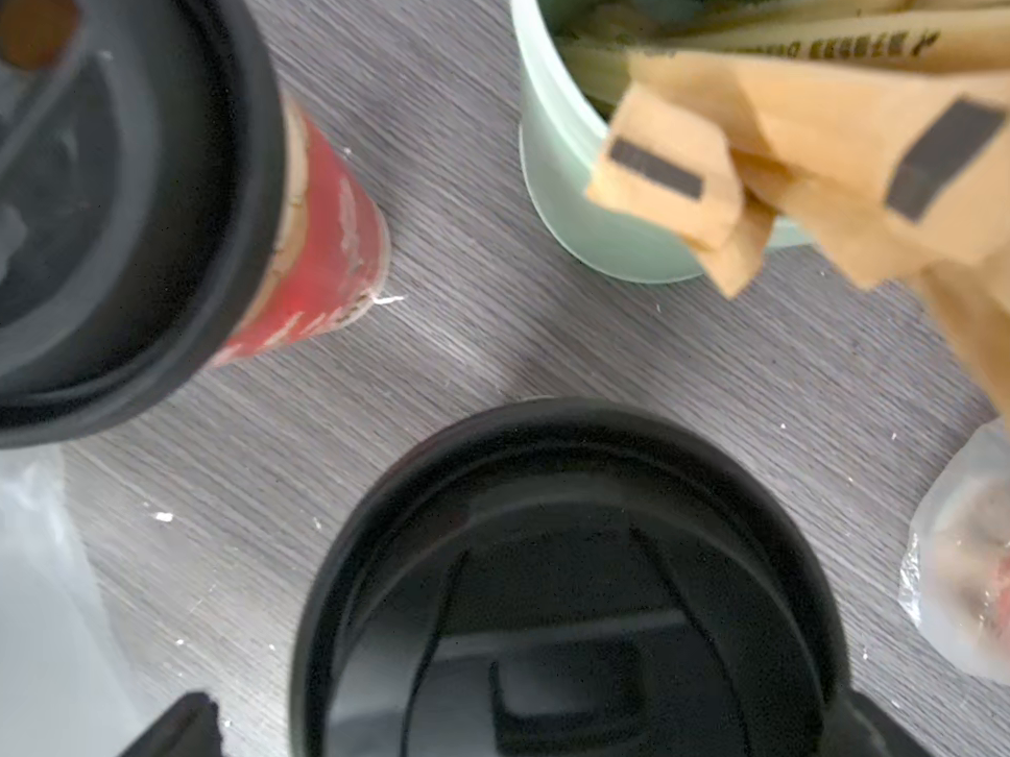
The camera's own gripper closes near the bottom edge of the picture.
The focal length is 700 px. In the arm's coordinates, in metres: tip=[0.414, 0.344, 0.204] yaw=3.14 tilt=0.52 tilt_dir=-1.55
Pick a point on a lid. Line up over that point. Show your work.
Lid: at (567, 661)
Going straight down, the gripper lands at: (538, 715)
Gap right in the image ≈ 0.004 m
Gap up in the image ≈ 0.007 m
Image right, in the arm's axes = (cos(yaw), sin(yaw)) = (cos(3.14), sin(3.14)) = (-1.000, 0.002)
Image up, in the arm's axes = (-sin(yaw), cos(yaw)) = (-0.002, -1.000)
Move = gap right · image right + gap up · image up = 0.004 · (-1.000, 0.002) + 0.007 · (-0.002, -1.000) = (-0.004, -0.007) m
Goal = tip + move = (0.414, 0.344) + (-0.004, -0.007) = (0.410, 0.337) m
Distance to move = √((-0.004)² + (-0.007)²) = 0.008 m
Lined up before the move (within 0.02 m)? 0.008 < 0.02, so yes
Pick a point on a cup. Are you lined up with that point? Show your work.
Cup: at (18, 196)
Going straight down, the gripper lands at: (538, 715)
Gap right in the image ≈ -0.075 m
Gap up in the image ≈ 0.068 m
Image right, in the arm's axes = (cos(yaw), sin(yaw)) = (cos(3.14), sin(3.14)) = (-1.000, 0.002)
Image up, in the arm's axes = (-sin(yaw), cos(yaw)) = (-0.002, -1.000)
Move = gap right · image right + gap up · image up = -0.075 · (-1.000, 0.002) + 0.068 · (-0.002, -1.000) = (0.075, -0.068) m
Goal = tip + move = (0.414, 0.344) + (0.075, -0.068) = (0.489, 0.276) m
Distance to move = √(0.075² + (-0.068)²) = 0.101 m
Lined up (within 0.02 m)? 0.101 ≥ 0.02, so no
